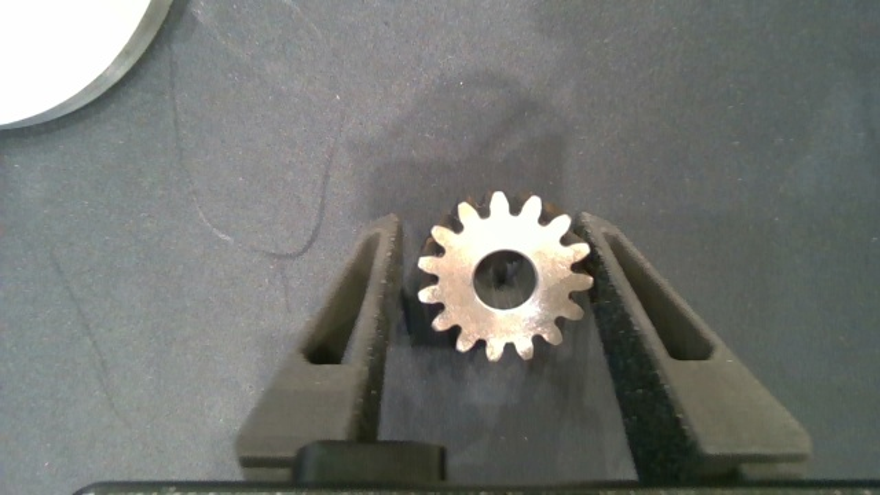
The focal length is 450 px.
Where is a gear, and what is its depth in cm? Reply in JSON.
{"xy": [505, 248], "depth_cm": 10.7}
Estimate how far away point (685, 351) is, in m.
0.083
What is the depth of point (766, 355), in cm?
13.6
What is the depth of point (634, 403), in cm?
8.3
